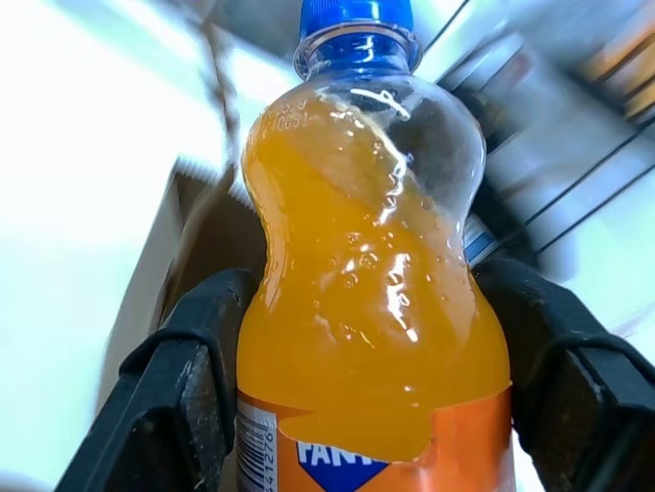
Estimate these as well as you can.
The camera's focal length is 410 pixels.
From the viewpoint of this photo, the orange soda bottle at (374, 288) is 7.2 centimetres away.
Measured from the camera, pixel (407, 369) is 6.6 centimetres away.
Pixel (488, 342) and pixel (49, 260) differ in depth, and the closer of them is pixel (488, 342).
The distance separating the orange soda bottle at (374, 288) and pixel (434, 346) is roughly 1.4 centimetres.
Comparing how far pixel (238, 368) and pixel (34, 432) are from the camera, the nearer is pixel (238, 368).
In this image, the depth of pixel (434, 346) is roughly 6.8 centimetres.
